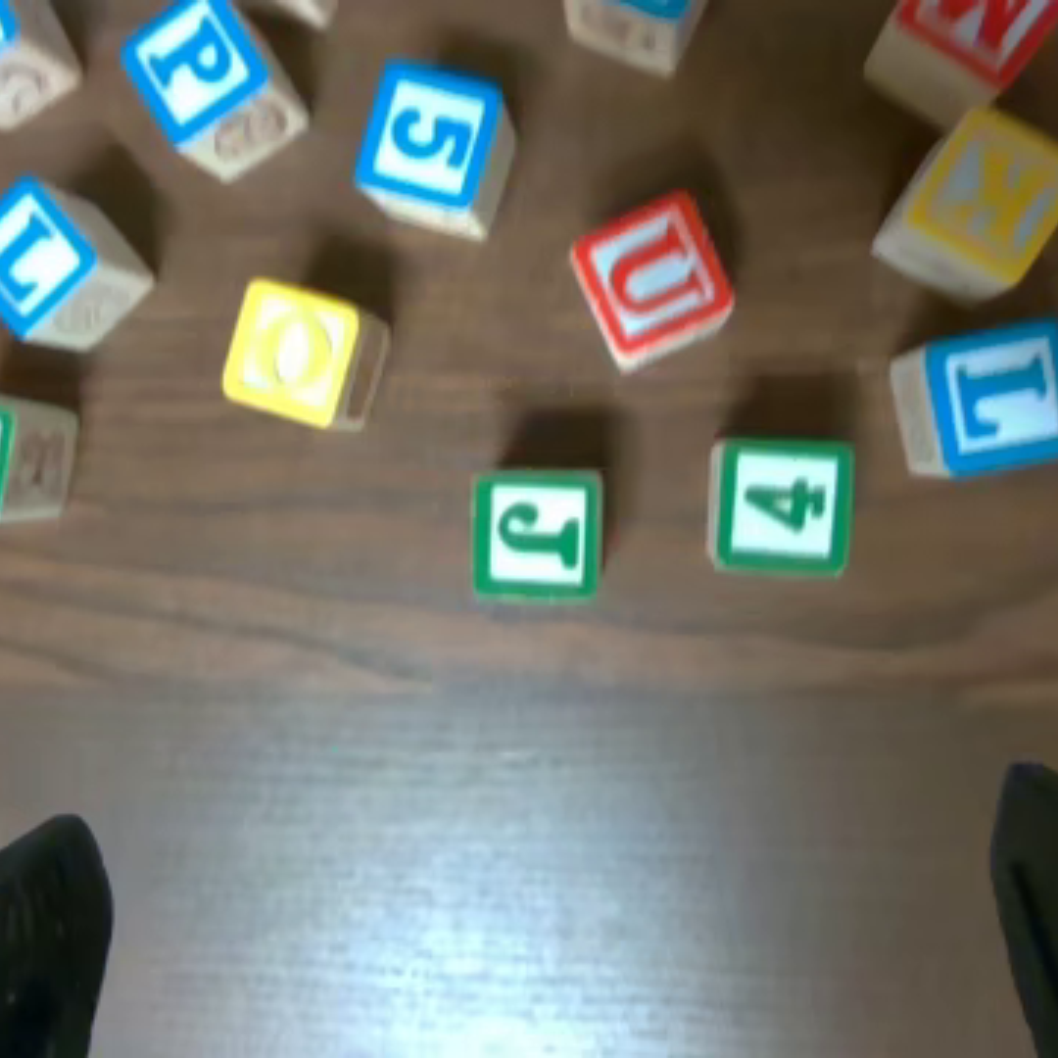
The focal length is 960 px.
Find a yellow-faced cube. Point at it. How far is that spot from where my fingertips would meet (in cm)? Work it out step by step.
Where the fingertips would meet: pixel (514, 874), depth ≈ 9.5 cm
Yellow-faced cube: pixel (980, 210), depth ≈ 21.3 cm
Forward = object depth - fingertip depth = 21.3 - 9.5 = 11.8 cm
Right of the fingertips ≈ 10.4 cm
Down from the fingertips ≈ -10.5 cm
Total distance = sqrt(forward^2 + right^2 + down^2) = sqrt(11.8^2 + 10.4^2 + (-10.5)^2) = 18.9 cm
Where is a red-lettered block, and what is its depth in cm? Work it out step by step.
Pixel: (648, 265)
Edges: (626, 217), (683, 346)
Apparent size = sqrt((683 - 626)^2 + (346 - 217)^2) = 141 px
Actual size ≈ 3.3 cm
Depth = focal length * actual size / apparent size = 960 * 3.3 / 141 = 22.5 cm
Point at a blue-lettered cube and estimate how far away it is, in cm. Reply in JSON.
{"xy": [51, 265], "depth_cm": 24.2}
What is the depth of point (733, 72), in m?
0.246
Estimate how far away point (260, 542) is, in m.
0.272
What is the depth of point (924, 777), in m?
0.252
